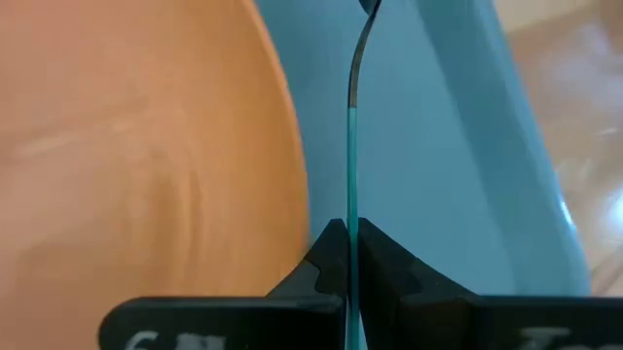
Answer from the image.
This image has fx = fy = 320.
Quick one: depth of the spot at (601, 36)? 19.7 cm.
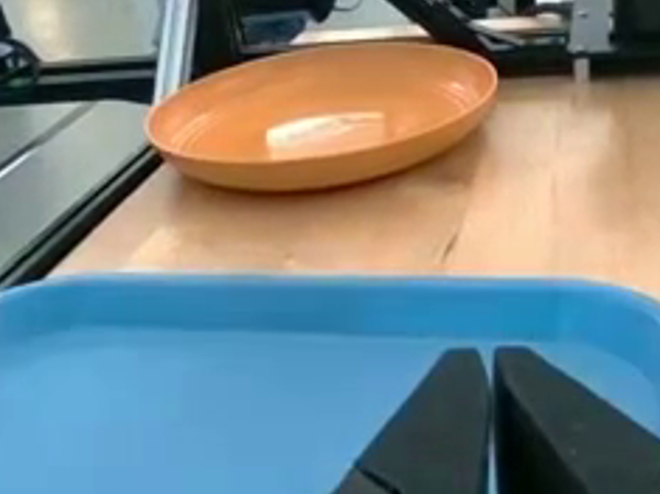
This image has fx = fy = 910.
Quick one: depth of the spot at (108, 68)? 87.6 cm.
